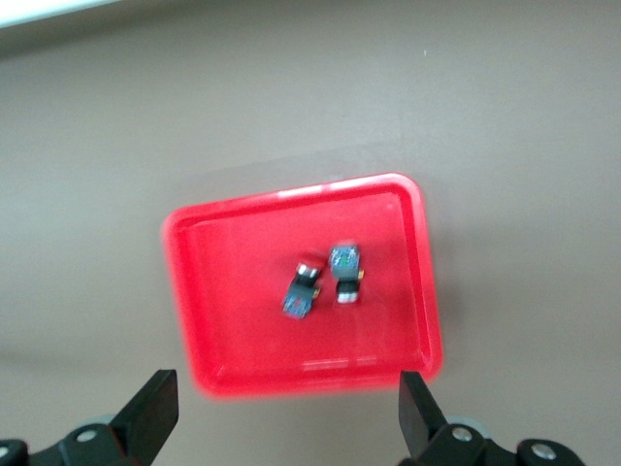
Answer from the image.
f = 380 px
The depth of point (x=444, y=323) is 48 cm.
Measured point to point, the red tray at (x=224, y=292) and point (x=166, y=181) are 17 cm apart.
Measured from the camera, point (x=476, y=93) is 44 cm away.
The 3D distance between point (x=476, y=93) and point (x=538, y=156) comes to 10 cm.
The estimated depth of point (x=48, y=108) from the camera is 52 cm.
The depth of the red tray at (x=224, y=292) is 51 cm.
Point (x=273, y=211) appears at a camera distance of 49 cm.
From the viewpoint of this photo, point (x=166, y=181) is 51 cm away.
